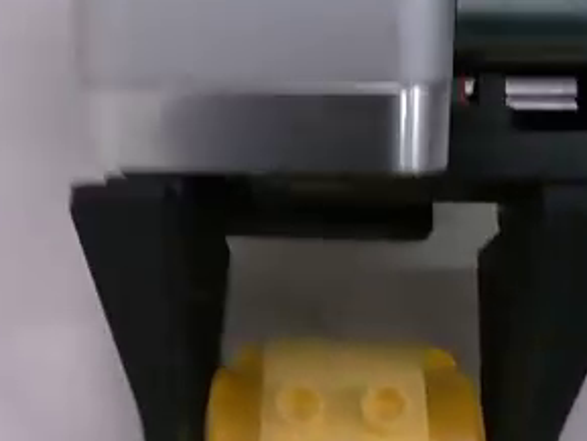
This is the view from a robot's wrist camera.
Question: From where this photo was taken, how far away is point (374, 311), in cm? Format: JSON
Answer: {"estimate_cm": 21.0}

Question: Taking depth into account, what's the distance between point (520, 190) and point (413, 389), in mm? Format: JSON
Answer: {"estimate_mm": 44}

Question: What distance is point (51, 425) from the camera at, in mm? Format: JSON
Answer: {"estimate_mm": 195}

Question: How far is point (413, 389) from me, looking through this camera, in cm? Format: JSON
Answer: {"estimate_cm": 15.7}

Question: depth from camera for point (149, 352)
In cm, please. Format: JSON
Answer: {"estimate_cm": 14.9}

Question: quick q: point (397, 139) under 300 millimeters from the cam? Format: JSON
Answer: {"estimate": true}

